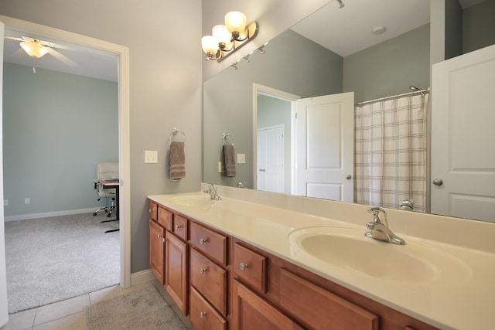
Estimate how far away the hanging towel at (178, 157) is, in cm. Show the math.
Opposite edges: (177, 141), (176, 179)
Real size ≈ 36.5 cm
Size in pixels = √((177 - 176)² + (179 - 141)²) = 38 px
Focal length ≈ 220 px
Depth = focal length × real size / size in pixels = 220 × 36.5 / 38 = 211.3 cm
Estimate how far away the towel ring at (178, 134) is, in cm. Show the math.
Opposite edges: (170, 134), (185, 134)
Real size ≈ 14.5 cm
Size in pixels = 185 - 170 = 15 px
Depth = focal length × real size / size in pixels = 220 × 14.5 / 15 = 212.7 cm
